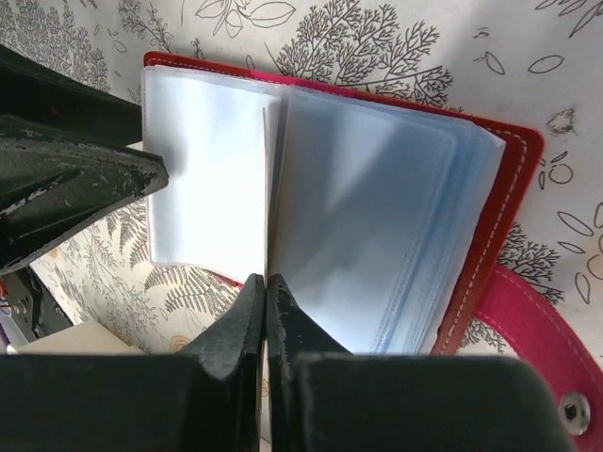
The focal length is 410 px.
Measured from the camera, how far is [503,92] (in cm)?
11.9

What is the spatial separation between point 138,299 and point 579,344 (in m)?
0.244

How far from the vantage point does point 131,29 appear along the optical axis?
0.634 ft

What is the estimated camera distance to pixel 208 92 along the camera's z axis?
158 mm

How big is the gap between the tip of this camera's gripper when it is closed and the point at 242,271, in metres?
0.033

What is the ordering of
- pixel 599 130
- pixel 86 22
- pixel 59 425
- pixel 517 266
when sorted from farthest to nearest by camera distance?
1. pixel 86 22
2. pixel 517 266
3. pixel 599 130
4. pixel 59 425

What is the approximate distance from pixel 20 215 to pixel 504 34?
18.2 cm

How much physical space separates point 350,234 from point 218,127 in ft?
0.223

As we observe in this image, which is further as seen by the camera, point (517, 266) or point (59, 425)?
point (517, 266)

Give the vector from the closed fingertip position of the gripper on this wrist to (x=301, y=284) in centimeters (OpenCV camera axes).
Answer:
(1.3, 0.3, 1.4)

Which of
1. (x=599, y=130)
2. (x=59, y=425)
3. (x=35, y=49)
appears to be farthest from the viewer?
(x=35, y=49)

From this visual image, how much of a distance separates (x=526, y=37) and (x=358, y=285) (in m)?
0.089

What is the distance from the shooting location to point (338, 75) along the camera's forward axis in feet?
0.471

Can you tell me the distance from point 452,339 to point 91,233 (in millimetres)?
244

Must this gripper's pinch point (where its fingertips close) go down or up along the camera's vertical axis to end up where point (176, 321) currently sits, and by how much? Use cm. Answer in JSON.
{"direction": "down", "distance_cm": 4.1}

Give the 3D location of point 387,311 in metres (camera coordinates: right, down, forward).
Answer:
(0.030, 0.030, 0.144)

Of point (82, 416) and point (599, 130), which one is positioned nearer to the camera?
point (82, 416)

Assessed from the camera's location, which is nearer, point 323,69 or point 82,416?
point 82,416

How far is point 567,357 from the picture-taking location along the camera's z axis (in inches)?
4.39

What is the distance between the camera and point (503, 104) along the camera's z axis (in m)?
0.120

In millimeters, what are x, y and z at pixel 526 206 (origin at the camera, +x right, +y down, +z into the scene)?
(66, -6, 125)

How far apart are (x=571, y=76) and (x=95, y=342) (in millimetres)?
310

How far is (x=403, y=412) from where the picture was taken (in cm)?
3.1

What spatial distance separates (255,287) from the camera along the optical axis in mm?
121

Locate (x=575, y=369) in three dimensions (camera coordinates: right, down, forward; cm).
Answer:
(7.0, 3.7, 11.0)

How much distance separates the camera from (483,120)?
0.403 ft

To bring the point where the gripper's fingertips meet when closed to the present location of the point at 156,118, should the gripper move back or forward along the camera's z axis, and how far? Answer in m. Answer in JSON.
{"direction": "forward", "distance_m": 0.019}
